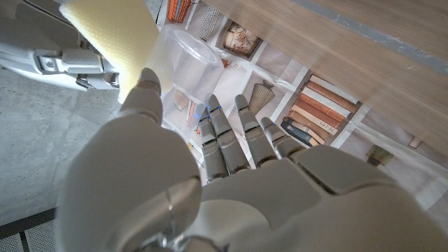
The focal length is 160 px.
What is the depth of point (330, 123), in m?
0.416
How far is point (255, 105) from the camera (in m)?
0.523
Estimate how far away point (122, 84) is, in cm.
16.0
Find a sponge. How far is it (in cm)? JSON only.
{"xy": [114, 22], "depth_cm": 14.1}
